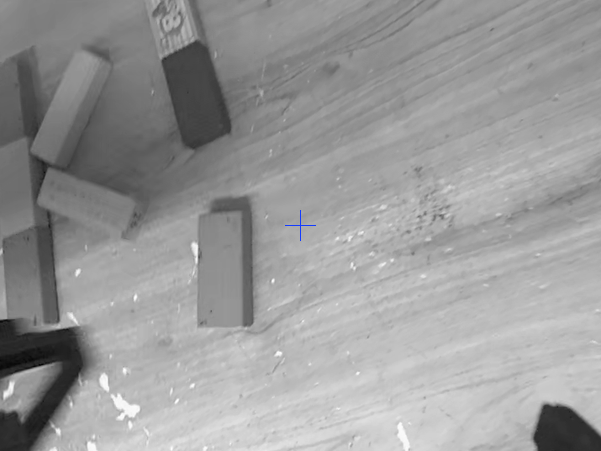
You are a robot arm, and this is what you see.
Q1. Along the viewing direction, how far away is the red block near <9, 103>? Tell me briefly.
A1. Maybe 0.398 metres.

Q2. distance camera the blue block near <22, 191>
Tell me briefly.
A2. Looks like 0.385 metres.

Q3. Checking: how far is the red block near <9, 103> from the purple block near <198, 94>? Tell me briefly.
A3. I'd say 0.155 metres.

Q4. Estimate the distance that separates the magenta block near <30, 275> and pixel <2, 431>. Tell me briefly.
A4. ~0.309 metres

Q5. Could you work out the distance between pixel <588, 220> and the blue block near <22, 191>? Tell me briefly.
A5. About 0.350 metres, straight-line.

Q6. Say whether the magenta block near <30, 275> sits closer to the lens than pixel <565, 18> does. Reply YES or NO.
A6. NO.

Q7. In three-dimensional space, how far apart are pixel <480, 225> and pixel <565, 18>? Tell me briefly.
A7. My estimate is 0.117 metres.

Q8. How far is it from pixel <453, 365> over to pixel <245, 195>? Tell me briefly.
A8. Straight line: 0.146 metres.

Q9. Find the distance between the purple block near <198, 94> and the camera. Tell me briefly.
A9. Roughly 0.352 metres.

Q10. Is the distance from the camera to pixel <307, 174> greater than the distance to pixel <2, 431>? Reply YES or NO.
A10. YES.

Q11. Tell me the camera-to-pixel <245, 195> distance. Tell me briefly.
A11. 0.351 metres or so.

